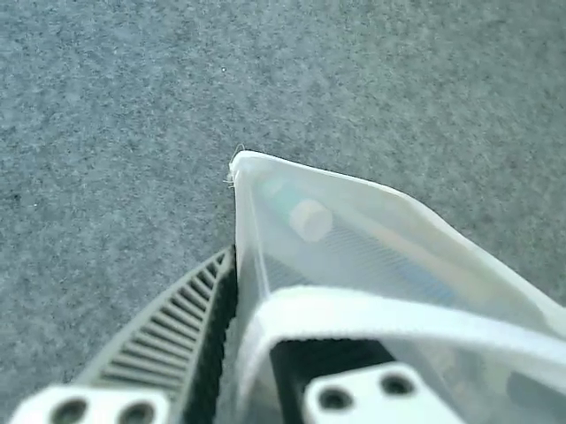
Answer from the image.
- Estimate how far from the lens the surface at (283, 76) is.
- Roughly 11.2 in.
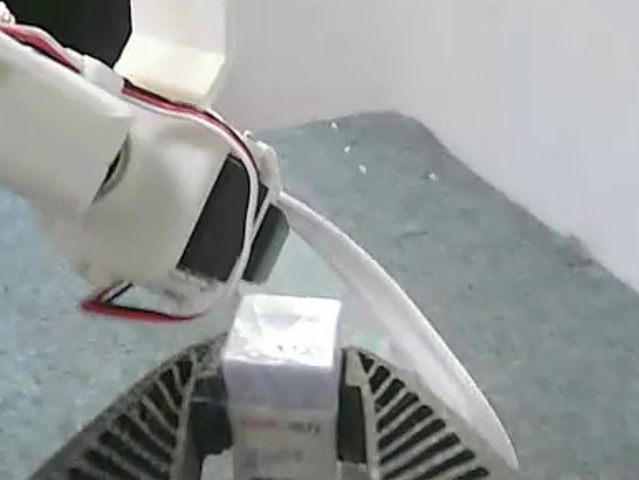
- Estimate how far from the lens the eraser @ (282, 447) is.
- Roughly 4.9 in.
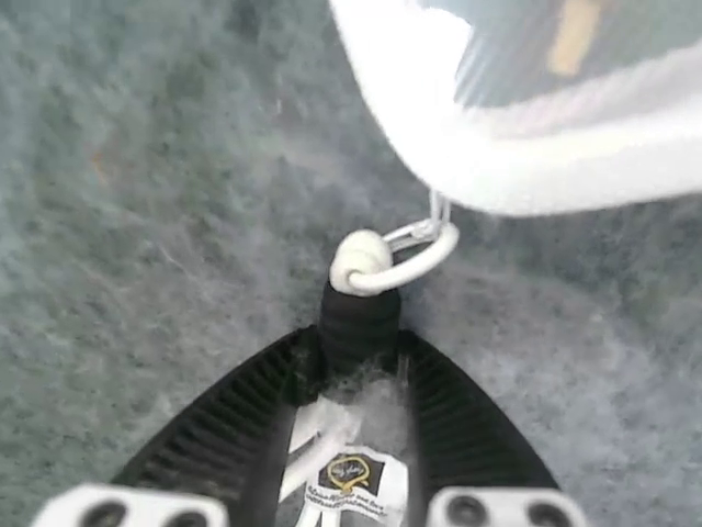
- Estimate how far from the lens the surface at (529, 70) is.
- Roughly 3.6 in.
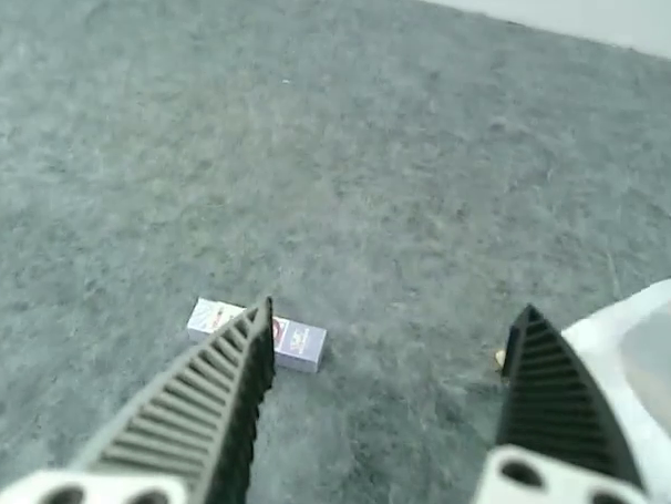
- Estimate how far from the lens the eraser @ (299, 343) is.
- Roughly 8.3 in.
